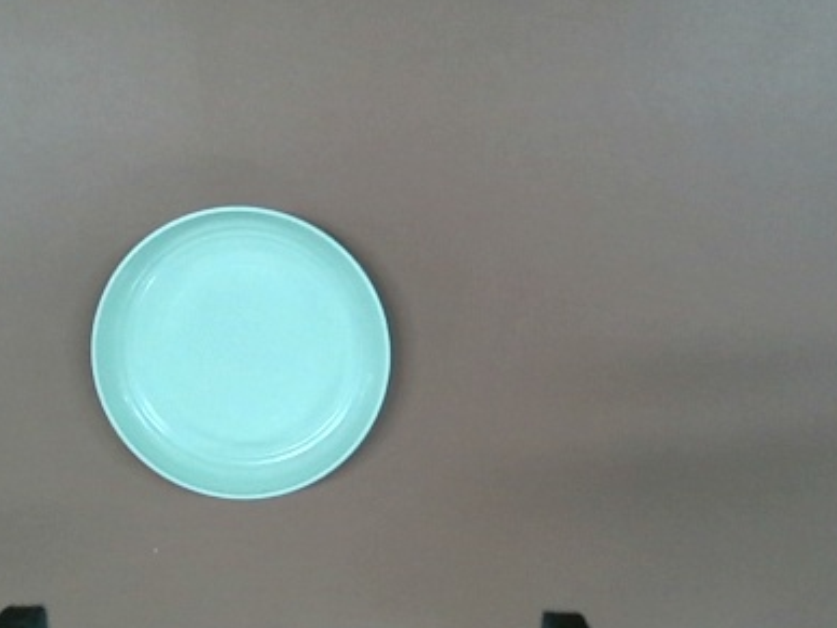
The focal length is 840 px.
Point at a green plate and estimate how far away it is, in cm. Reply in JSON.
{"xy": [242, 355], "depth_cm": 57.3}
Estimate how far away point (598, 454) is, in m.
0.591
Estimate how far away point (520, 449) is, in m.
0.591
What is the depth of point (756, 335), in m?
0.576
